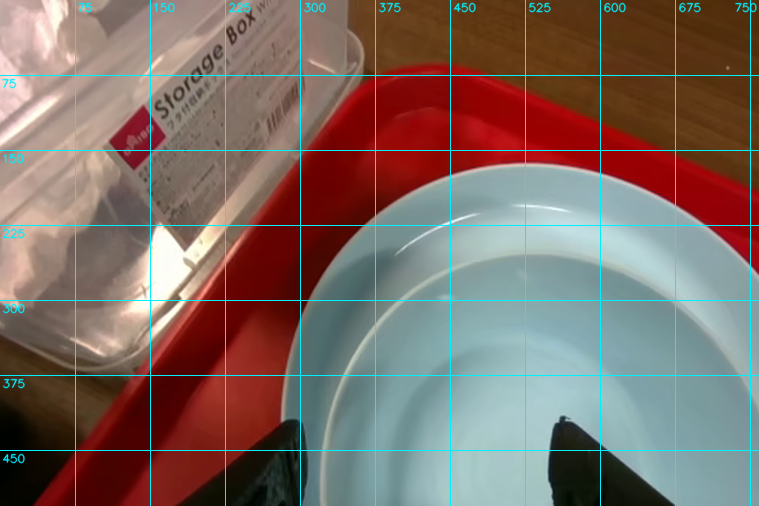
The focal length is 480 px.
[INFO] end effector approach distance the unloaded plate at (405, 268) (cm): 10
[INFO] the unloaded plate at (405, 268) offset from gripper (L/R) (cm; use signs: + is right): -1
